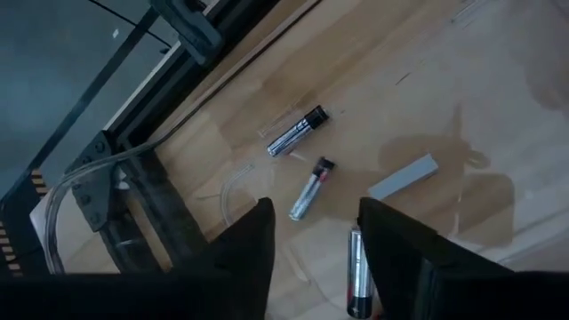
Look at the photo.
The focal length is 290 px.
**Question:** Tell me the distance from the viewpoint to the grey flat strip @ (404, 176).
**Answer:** 16.2 cm

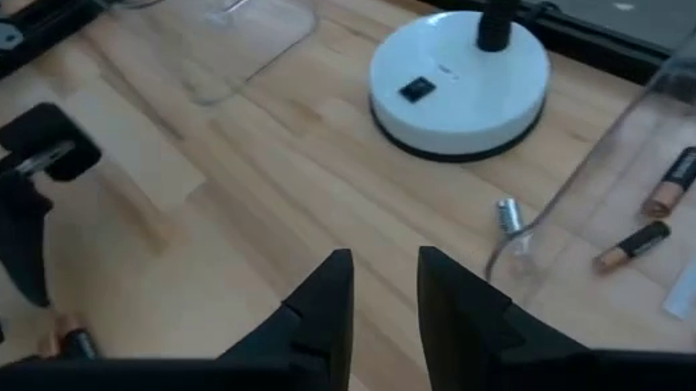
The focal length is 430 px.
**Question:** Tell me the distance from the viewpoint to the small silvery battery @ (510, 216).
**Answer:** 26.0 cm

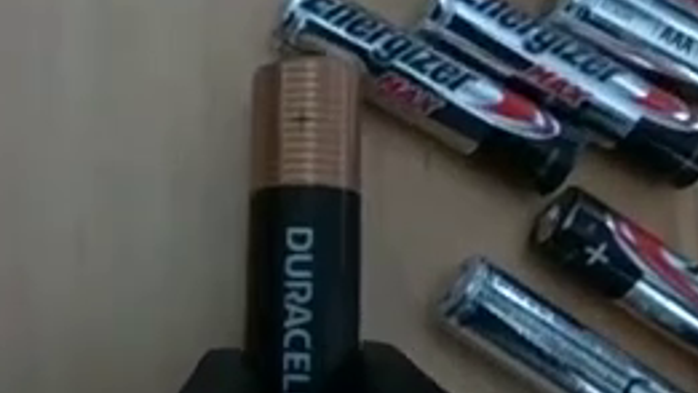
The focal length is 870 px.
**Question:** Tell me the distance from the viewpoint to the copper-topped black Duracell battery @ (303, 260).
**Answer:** 9.8 cm

